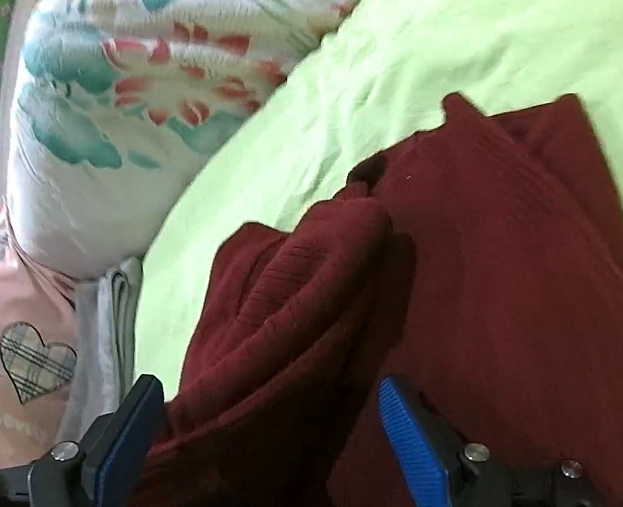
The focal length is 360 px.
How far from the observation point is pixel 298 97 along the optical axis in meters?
0.370

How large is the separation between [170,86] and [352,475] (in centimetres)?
46.2

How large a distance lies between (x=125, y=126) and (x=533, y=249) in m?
0.512

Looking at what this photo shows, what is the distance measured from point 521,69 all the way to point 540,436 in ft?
0.575

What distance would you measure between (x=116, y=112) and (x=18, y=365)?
0.599 m

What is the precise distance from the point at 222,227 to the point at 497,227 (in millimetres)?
340

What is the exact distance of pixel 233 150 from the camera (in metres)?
0.454

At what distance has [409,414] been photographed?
0.295 ft

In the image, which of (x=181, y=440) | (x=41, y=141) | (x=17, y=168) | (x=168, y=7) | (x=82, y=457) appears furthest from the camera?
(x=17, y=168)

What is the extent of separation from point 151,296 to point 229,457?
515 mm

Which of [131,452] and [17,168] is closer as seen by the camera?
[131,452]

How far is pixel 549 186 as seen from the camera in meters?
0.118

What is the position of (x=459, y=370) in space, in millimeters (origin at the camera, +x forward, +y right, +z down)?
(114, 53, 39)

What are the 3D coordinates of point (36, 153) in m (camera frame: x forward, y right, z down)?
(0.460, -0.450, -0.181)

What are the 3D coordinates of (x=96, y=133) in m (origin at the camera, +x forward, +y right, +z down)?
(0.446, -0.310, -0.186)

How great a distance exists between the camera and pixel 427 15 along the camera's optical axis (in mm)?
223

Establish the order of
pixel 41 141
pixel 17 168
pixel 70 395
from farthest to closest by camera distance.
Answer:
pixel 70 395 → pixel 17 168 → pixel 41 141

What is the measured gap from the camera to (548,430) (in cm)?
8.3

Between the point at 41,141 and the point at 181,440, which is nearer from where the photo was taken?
the point at 181,440

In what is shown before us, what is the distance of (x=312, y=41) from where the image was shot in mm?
372

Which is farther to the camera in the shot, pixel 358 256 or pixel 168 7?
pixel 168 7

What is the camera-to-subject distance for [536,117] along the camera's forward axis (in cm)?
13.5

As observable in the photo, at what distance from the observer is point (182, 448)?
0.107 metres
